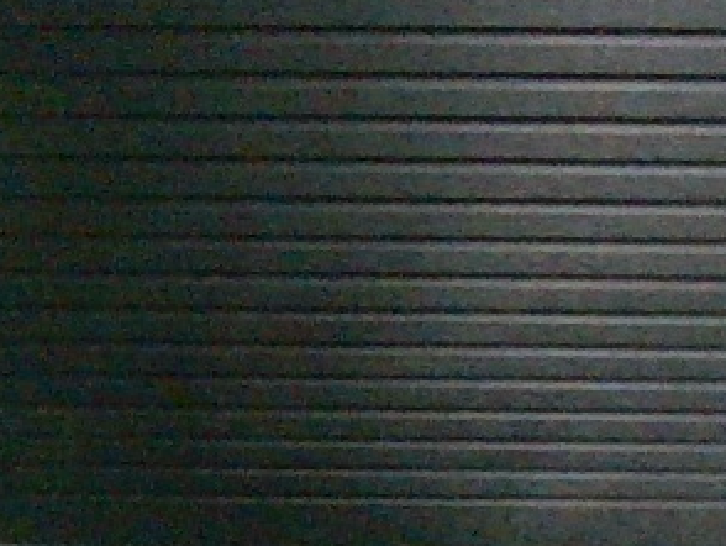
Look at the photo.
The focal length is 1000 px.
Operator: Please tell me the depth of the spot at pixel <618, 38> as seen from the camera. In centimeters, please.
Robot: 54.7 cm from the camera.
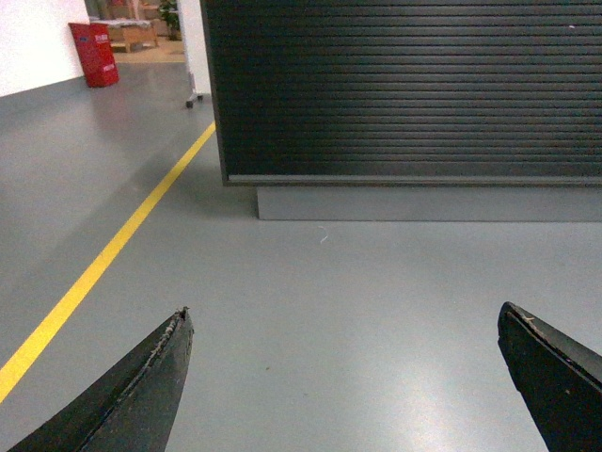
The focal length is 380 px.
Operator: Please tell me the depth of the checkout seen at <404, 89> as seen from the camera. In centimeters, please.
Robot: 104.8 cm from the camera.
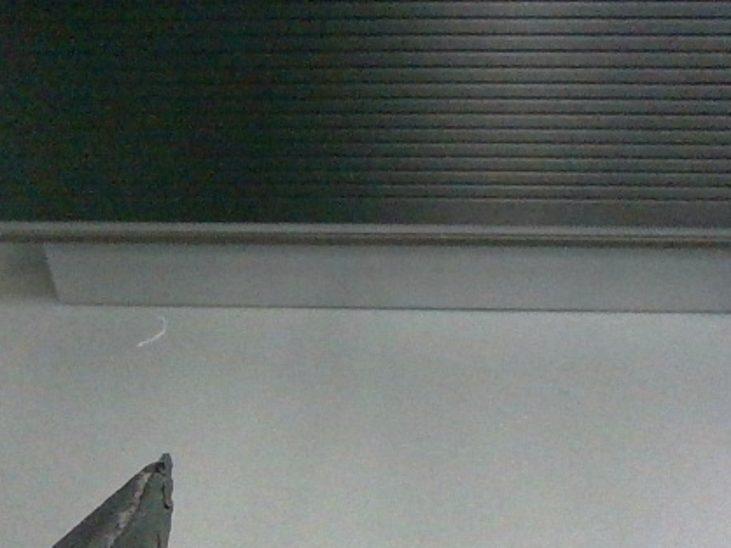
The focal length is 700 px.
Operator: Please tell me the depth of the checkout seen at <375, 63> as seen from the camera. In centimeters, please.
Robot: 106.9 cm from the camera.
